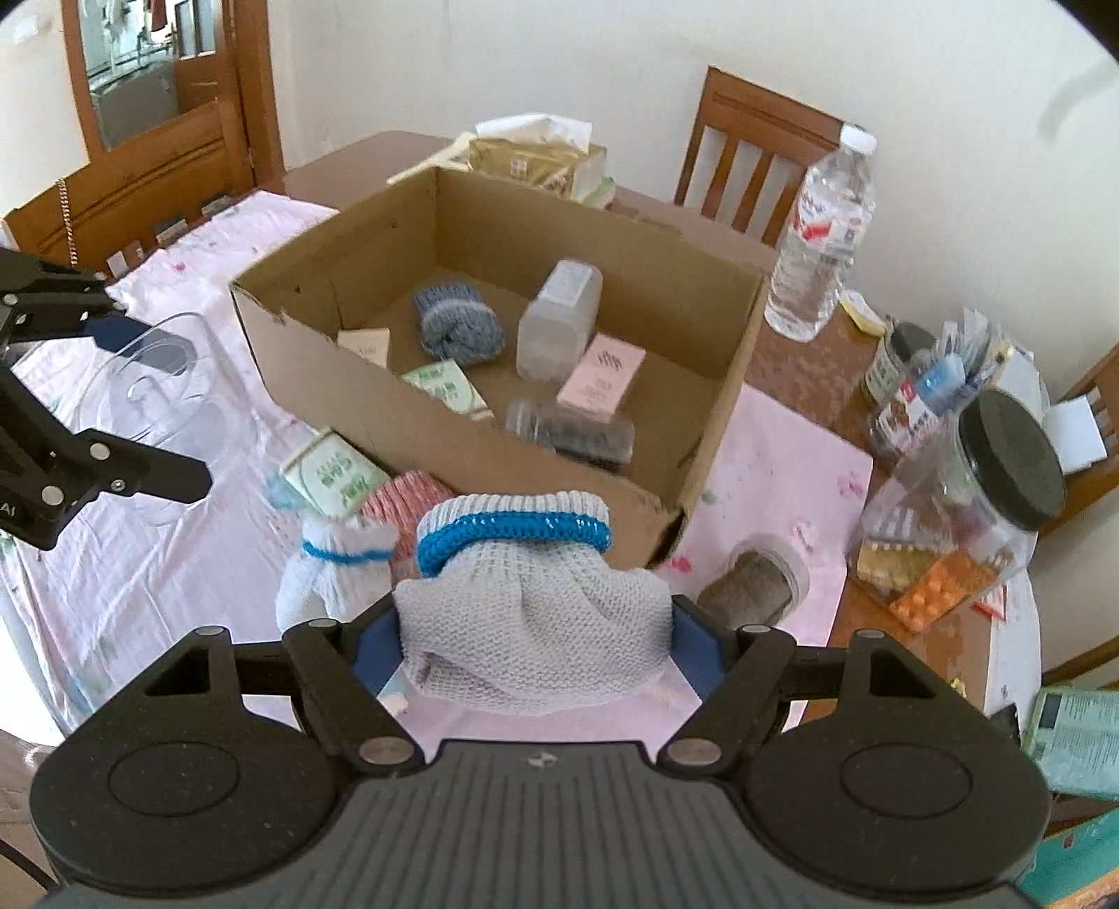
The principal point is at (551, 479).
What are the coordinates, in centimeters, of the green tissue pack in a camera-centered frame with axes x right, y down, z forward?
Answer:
(-12.2, 0.0, 29.3)
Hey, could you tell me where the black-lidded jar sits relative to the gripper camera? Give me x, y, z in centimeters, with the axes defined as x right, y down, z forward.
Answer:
(24.5, 1.8, 21.5)
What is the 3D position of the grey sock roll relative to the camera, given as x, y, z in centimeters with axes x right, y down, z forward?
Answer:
(-5.9, -10.8, 35.2)
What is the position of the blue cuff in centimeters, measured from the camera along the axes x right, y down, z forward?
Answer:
(-0.7, 1.3, 13.4)
